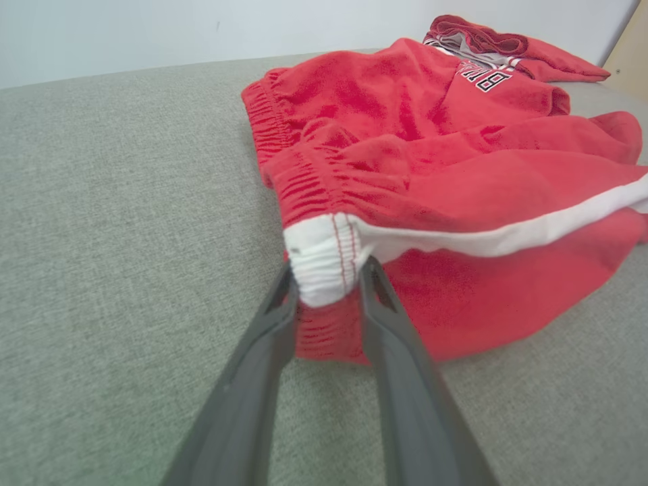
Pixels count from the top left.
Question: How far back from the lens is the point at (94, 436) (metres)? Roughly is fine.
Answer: Its depth is about 0.10 meters.

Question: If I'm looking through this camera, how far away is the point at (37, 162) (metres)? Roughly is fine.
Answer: Its depth is about 0.18 meters.

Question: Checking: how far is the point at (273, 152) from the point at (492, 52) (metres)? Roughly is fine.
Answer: It comes to 0.38 meters.

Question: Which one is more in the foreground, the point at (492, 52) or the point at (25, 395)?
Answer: That would be the point at (25, 395).

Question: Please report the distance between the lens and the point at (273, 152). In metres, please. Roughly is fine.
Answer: It's 0.17 meters away.

